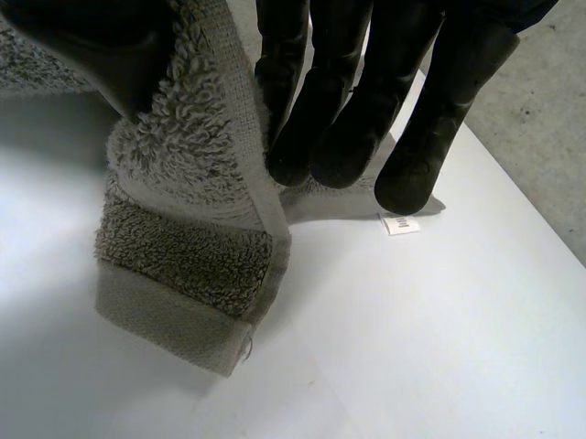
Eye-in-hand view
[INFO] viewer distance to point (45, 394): 14.5 centimeters.
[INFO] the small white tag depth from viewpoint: 33.1 centimeters.
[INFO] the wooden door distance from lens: Not in frame.
